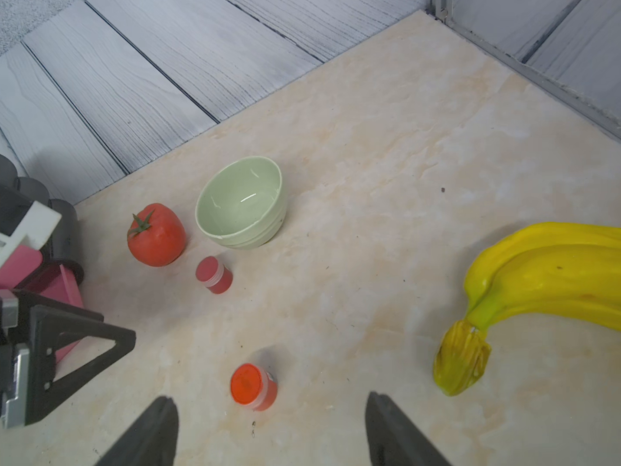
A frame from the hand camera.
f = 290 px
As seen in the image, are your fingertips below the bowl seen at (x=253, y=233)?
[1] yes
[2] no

1

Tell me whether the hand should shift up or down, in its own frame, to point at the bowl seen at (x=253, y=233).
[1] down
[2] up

1

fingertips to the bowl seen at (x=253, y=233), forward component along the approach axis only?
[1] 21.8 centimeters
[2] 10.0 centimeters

1

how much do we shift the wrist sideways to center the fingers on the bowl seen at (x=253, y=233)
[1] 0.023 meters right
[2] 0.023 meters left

2

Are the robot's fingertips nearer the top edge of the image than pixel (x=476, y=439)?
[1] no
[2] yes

2

